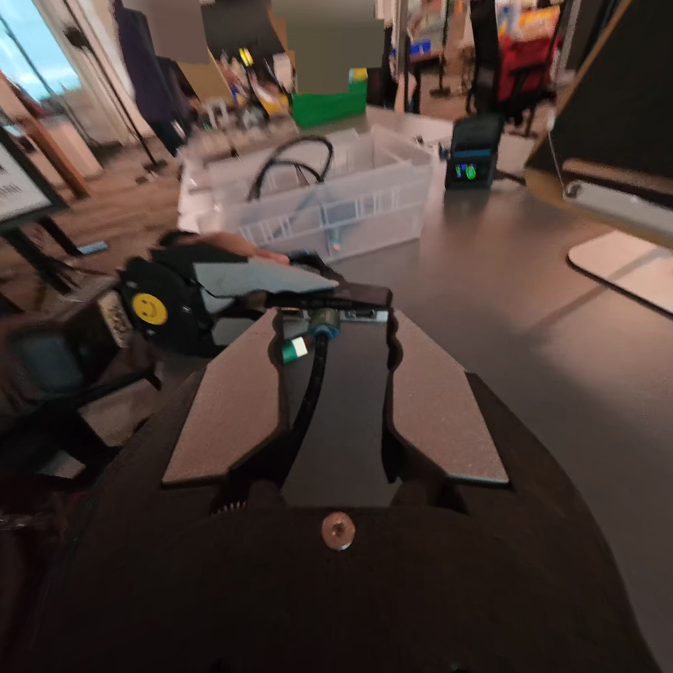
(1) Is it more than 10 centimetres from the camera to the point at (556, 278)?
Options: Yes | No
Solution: Yes
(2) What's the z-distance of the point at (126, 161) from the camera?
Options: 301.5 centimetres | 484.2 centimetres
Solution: 484.2 centimetres
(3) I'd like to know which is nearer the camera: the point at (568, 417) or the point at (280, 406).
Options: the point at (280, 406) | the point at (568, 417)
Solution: the point at (280, 406)
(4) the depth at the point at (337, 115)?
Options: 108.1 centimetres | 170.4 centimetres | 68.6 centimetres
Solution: 108.1 centimetres
